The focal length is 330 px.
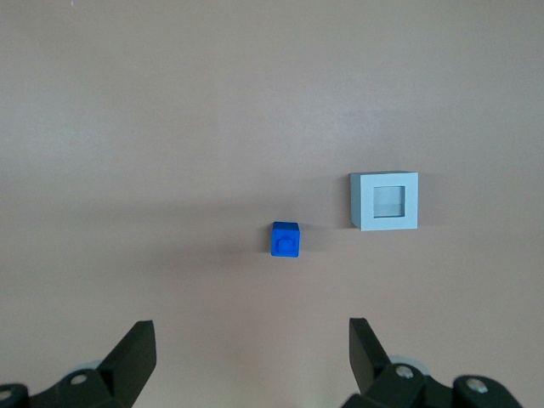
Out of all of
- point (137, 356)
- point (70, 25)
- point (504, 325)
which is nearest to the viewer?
point (137, 356)

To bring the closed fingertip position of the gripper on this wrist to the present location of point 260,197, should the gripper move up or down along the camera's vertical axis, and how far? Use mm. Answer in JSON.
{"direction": "up", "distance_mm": 66}

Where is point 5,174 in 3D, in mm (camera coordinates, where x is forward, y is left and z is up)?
(607, 506, 56)

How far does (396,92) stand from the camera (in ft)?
1.88

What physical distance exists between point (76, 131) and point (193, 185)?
23.4cm

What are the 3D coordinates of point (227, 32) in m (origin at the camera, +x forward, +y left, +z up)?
(0.563, 0.084, 0.298)

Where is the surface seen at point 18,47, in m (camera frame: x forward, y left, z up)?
(0.574, 0.455, 0.278)

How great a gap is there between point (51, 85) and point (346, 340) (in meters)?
0.73

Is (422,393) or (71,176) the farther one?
(71,176)

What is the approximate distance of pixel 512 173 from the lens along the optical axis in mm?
587

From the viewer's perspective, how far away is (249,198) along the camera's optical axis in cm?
60.5

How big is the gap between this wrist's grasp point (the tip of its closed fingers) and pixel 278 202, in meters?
0.45

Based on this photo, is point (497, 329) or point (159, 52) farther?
point (497, 329)

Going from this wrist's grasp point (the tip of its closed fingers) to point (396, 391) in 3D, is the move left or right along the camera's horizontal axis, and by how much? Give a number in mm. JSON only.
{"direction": "right", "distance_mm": 43}

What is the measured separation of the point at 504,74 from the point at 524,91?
46 mm

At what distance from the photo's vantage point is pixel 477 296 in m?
0.62

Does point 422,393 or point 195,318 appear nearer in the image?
point 422,393

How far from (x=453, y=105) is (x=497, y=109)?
3.08 inches

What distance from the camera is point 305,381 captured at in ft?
2.15

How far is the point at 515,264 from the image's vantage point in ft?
2.00

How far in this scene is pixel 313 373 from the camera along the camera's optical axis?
0.65 metres

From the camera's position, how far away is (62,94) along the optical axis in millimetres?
584

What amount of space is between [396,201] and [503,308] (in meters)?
0.33

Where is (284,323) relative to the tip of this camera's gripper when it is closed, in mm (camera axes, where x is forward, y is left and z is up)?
(483, -26, -179)

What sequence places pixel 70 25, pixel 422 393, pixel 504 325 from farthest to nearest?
pixel 504 325
pixel 70 25
pixel 422 393

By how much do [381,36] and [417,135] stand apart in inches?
7.21

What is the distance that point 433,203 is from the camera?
1.961ft
